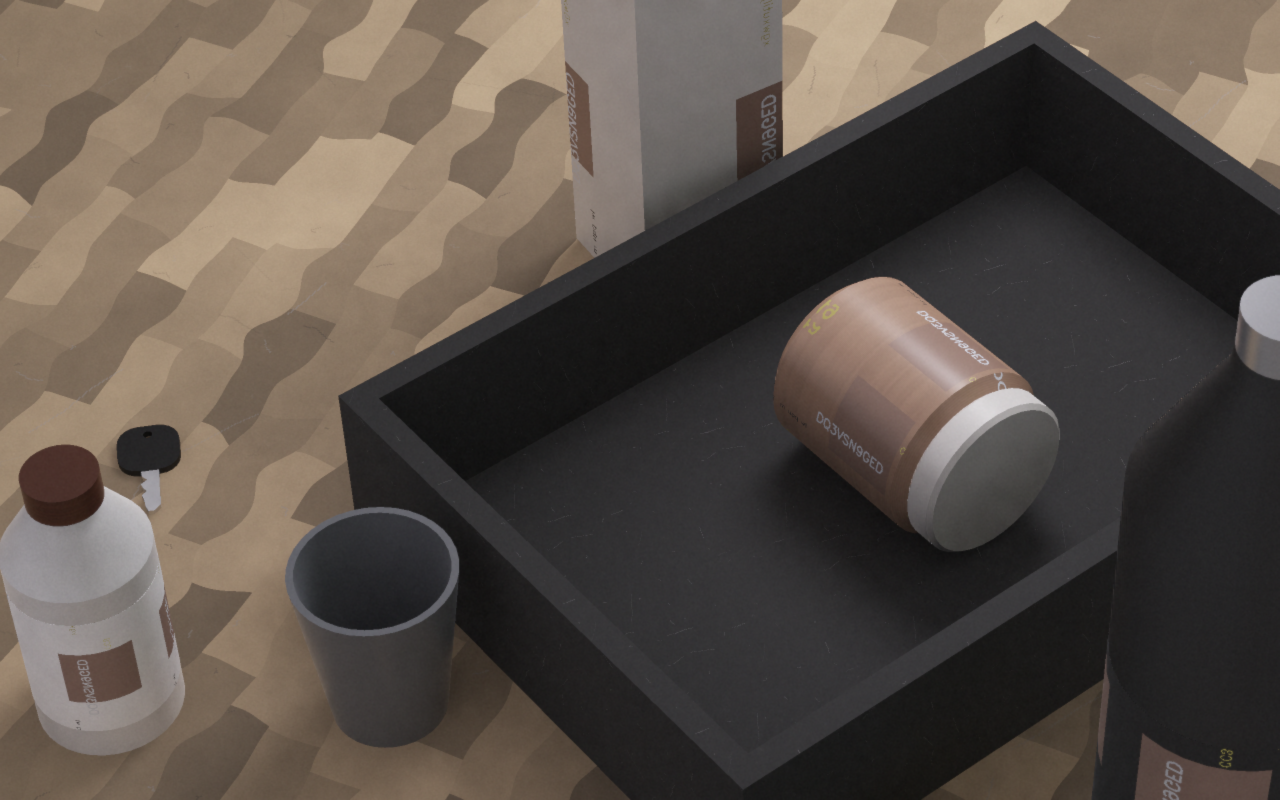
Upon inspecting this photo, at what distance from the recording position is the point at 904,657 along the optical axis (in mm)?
1182

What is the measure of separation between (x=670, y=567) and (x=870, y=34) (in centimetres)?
36.7

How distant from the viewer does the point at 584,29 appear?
1.361 m

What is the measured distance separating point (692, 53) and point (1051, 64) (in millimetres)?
188

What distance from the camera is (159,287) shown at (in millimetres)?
1453

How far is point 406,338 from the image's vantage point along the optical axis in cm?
142.4

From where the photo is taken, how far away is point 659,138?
1.360m

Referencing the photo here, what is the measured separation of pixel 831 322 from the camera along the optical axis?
130.7 centimetres

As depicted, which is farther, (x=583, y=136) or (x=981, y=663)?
(x=583, y=136)

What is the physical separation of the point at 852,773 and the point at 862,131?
0.334m

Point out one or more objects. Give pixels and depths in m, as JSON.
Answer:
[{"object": "jar", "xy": [915, 414], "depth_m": 1.273}, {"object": "cup", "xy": [374, 592], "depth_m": 1.264}]

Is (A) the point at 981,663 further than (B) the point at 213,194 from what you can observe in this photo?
No

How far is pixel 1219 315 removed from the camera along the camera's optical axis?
4.631ft

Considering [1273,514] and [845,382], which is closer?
[1273,514]

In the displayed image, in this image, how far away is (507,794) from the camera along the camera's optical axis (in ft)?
4.062

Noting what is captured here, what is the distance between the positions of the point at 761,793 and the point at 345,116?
20.06 inches

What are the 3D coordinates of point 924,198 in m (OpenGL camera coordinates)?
(0.129, 0.091, -1.451)

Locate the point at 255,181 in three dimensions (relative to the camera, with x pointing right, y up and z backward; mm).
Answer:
(-181, 103, -1504)
